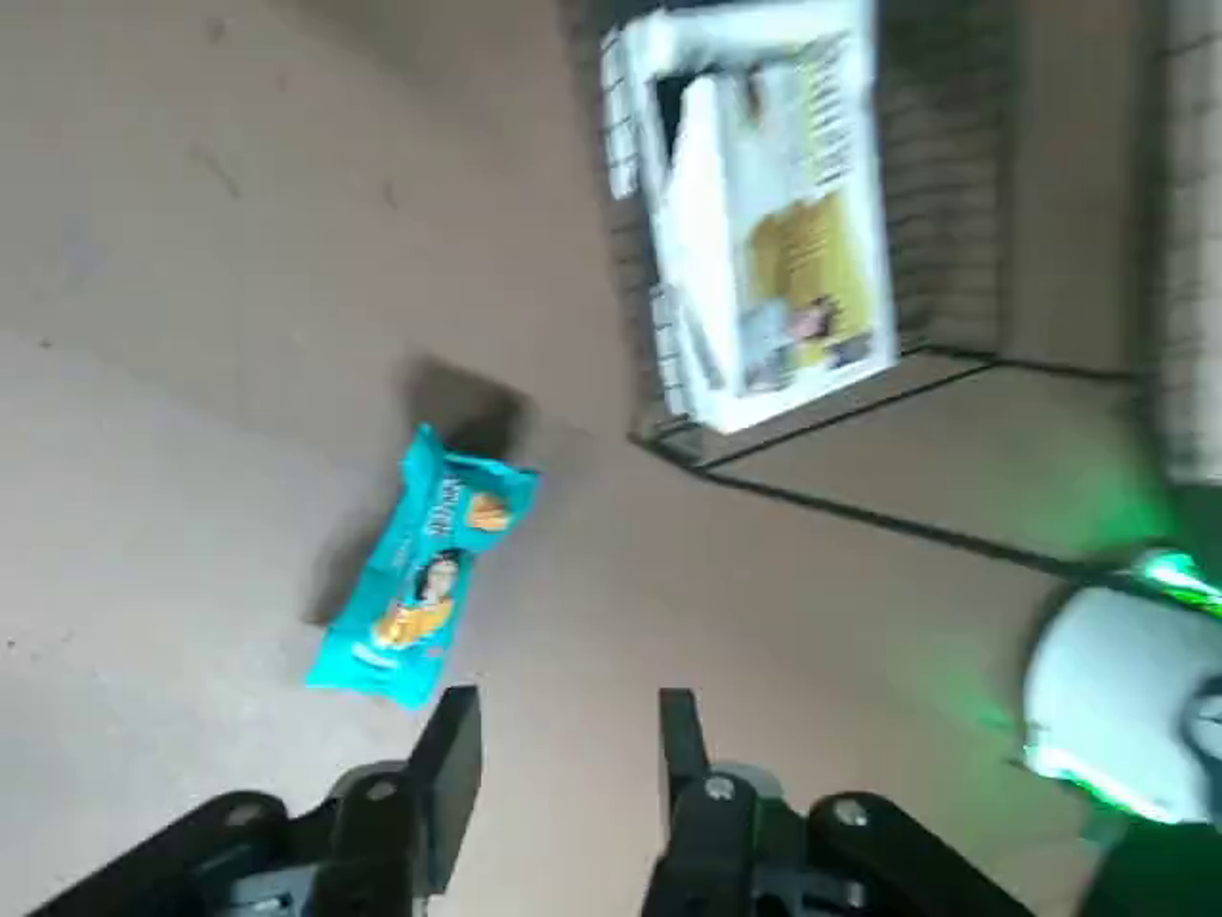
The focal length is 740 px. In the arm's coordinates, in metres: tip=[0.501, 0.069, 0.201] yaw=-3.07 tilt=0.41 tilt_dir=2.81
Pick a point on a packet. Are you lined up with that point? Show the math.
Packet: at (422, 572)
Spot straight below the gripper: (454, 510)
Gap right in the picture ≈ -0.014 m
Gap up in the picture ≈ -0.023 m
Picture right, in the arm's axes = (cos(yaw), sin(yaw)) = (cos(-3.07), sin(-3.07)) = (-0.997, -0.072)
Picture up, in the arm's axes = (-sin(yaw), cos(yaw)) = (0.072, -0.997)
Move = gap right · picture right + gap up · picture up = -0.014 · (-0.997, -0.072) + (-0.023) · (0.072, -0.997) = (0.012, 0.024) m
New position = tip + move = (0.501, 0.069) + (0.012, 0.024) = (0.513, 0.093) m
Length of the move = √(0.012² + 0.024²) = 0.027 m
Lined up (within 0.02 m)? 0.027 ≥ 0.02, so no
